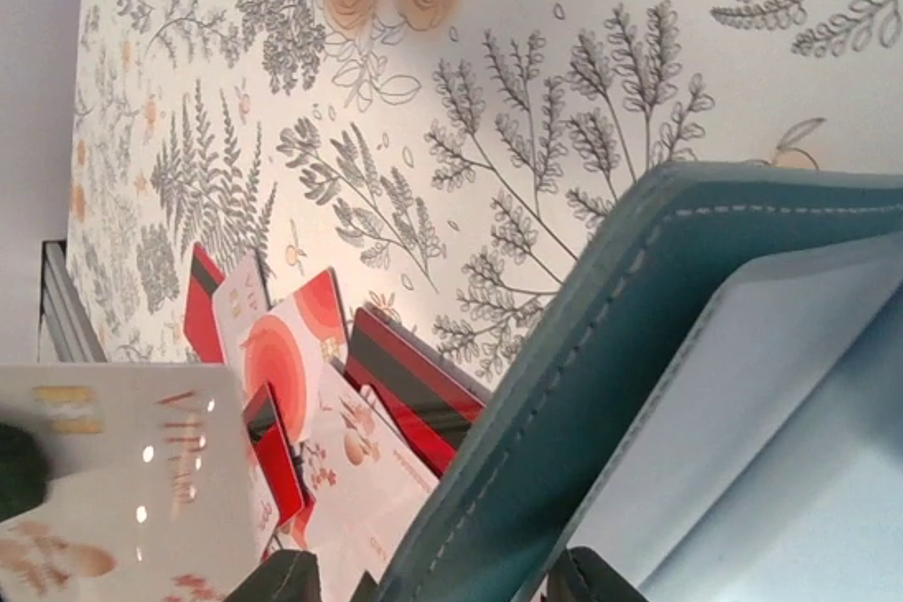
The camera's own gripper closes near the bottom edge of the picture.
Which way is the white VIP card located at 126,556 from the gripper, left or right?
left
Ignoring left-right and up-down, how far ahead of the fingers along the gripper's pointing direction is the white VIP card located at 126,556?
0.032m
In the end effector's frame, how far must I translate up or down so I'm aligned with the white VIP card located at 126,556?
down by 0.026m
